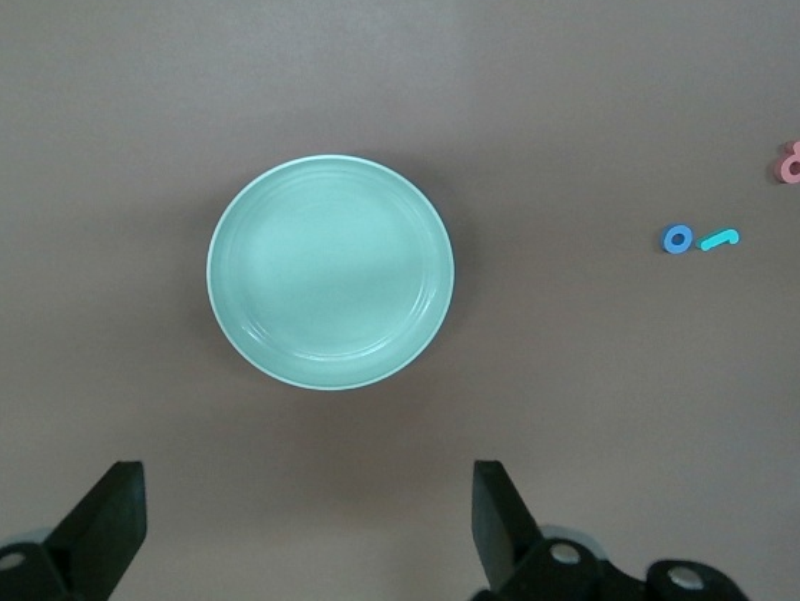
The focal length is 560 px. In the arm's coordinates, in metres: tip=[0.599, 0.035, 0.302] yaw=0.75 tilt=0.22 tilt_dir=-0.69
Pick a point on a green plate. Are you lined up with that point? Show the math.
Green plate: pixel (330, 257)
Going straight down, the gripper lands at: (321, 224)
Gap right in the image ≈ 0.007 m
Gap up in the image ≈ -0.028 m
Image right, in the arm's axes = (cos(yaw), sin(yaw)) = (cos(0.75), sin(0.75)) = (0.732, 0.682)
Image up, in the arm's axes = (-sin(yaw), cos(yaw)) = (-0.682, 0.732)
Move = gap right × image right + gap up × image up = 0.007 × (0.732, 0.682) + (-0.028) × (-0.682, 0.732) = (0.024, -0.016) m
Goal = tip + move = (0.599, 0.035) + (0.024, -0.016) = (0.623, 0.019) m
Distance to move = √(0.024² + (-0.016)²) = 0.029 m
Lined up (within 0.02 m)? 0.029 ≥ 0.02, so no
